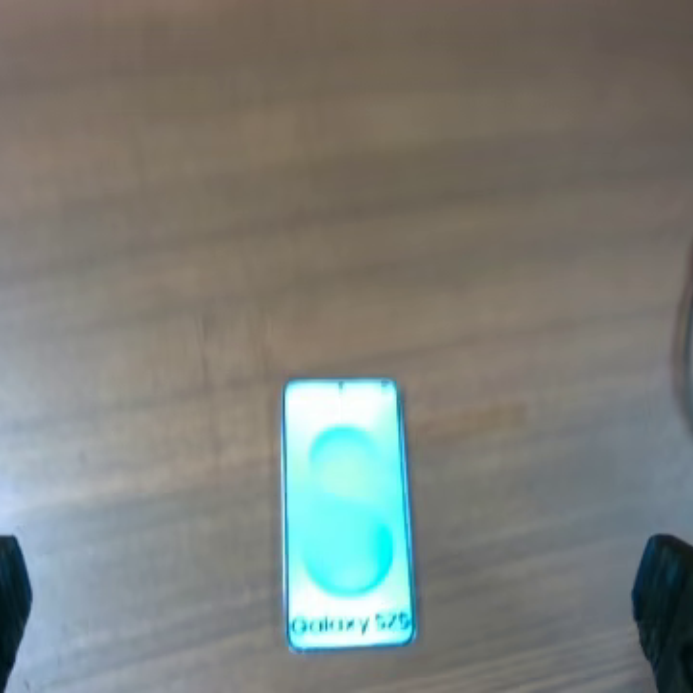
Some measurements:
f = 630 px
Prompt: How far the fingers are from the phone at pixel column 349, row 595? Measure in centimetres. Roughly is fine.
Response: 27

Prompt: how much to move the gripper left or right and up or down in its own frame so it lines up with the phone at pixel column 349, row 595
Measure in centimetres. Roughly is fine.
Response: 1 right, then 20 down

